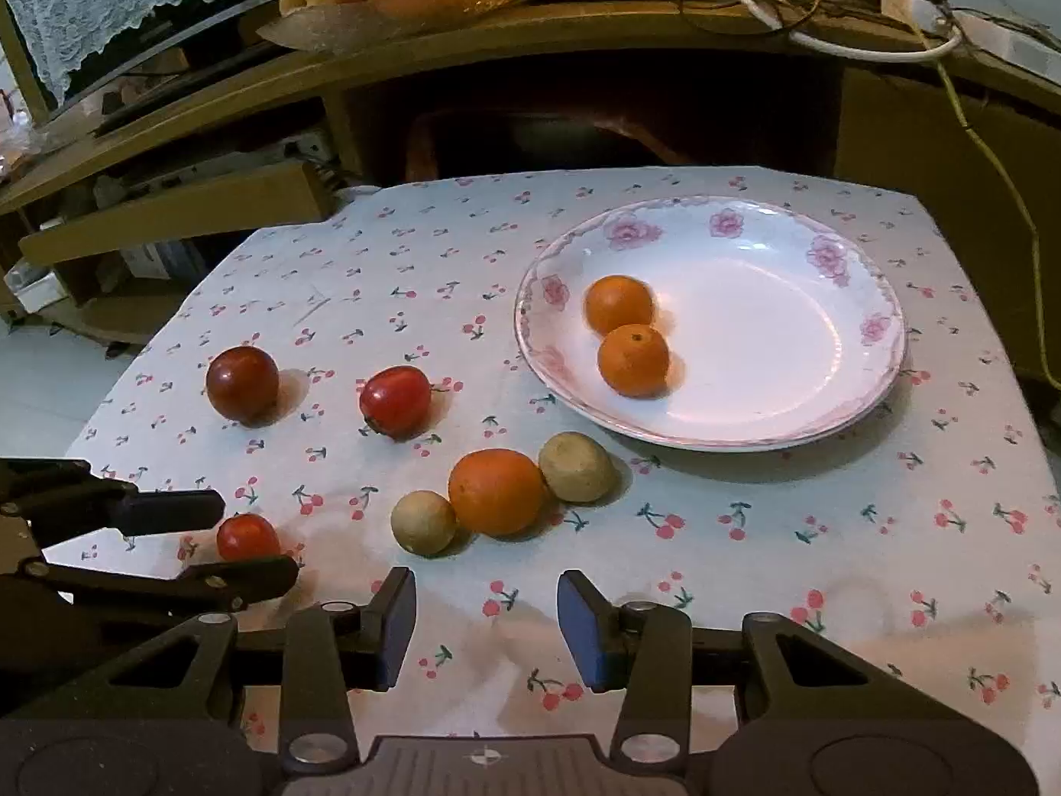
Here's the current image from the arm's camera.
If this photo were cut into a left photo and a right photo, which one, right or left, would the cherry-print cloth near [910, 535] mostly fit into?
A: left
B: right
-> B: right
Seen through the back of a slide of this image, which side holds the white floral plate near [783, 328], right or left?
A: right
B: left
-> B: left
